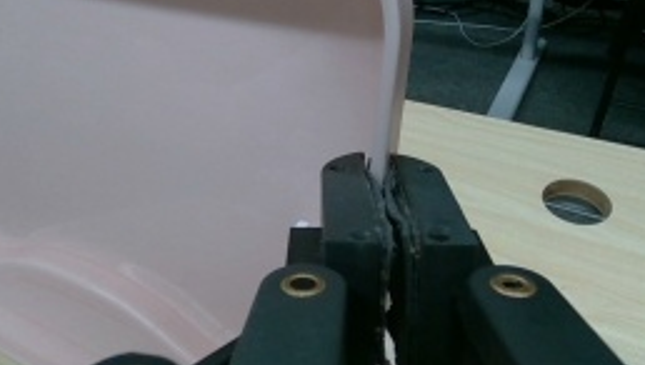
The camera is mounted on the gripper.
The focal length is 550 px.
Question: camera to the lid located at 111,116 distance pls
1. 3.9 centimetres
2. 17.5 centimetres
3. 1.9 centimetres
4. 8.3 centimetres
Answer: 2

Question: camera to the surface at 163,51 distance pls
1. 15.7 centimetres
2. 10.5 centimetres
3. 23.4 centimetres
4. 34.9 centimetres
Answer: 1

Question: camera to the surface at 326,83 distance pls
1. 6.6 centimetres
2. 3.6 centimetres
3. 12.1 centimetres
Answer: 3

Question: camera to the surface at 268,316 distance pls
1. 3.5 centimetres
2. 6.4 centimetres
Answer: 2

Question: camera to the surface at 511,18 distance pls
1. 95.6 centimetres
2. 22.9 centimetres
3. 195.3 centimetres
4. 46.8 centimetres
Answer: 3

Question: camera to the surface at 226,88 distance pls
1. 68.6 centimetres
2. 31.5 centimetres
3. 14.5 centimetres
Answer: 3

